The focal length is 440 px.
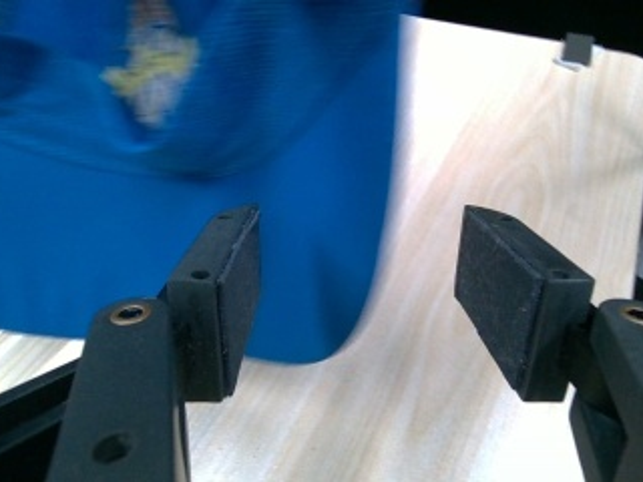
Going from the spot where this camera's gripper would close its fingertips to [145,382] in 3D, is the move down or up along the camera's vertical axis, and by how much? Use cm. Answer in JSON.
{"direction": "down", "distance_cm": 1.7}

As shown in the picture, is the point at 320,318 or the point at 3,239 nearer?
the point at 320,318

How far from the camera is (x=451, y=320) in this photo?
0.20 m

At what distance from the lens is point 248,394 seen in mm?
180

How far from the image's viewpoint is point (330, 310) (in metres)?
0.19

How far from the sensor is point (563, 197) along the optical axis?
240 mm

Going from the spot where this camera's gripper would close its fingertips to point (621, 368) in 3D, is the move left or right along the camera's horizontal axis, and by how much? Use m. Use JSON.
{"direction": "right", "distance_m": 0.031}

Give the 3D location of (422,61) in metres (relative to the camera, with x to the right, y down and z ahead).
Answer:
(0.081, -0.143, 0.344)

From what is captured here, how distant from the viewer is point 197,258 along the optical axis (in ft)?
0.28

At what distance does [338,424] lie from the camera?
0.17 m

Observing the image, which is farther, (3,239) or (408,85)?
(408,85)

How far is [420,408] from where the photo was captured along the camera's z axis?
171mm

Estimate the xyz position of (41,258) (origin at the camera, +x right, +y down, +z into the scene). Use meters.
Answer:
(-0.140, 0.008, 0.220)

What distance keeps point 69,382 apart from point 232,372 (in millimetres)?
27

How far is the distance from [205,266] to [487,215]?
6.5 centimetres

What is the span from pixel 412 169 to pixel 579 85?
0.16m

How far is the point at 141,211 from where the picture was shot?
8.86 inches

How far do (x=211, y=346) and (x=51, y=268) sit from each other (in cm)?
17.9

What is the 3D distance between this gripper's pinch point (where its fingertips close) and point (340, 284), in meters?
0.08

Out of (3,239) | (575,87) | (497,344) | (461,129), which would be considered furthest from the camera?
(575,87)

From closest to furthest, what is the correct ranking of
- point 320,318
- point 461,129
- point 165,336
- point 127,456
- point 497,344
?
1. point 127,456
2. point 165,336
3. point 497,344
4. point 320,318
5. point 461,129

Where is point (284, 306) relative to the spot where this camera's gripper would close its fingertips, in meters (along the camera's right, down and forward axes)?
(-0.029, 0.027, 0.085)

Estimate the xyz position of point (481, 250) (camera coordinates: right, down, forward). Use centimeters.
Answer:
(3.7, 0.2, 10.0)

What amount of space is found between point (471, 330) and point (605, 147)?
0.17 meters

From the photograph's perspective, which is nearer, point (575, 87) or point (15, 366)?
point (15, 366)

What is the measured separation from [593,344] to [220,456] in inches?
5.55

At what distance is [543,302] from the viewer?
0.08 metres
